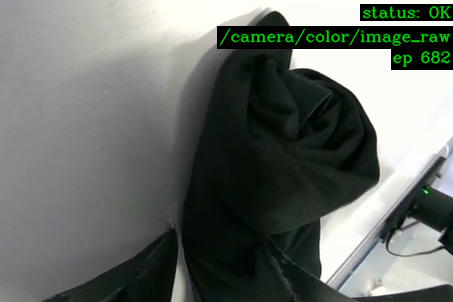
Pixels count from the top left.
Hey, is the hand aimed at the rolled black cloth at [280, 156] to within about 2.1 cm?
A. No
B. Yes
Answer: A. No
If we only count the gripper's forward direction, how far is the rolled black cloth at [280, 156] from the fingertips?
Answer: 0.5 cm
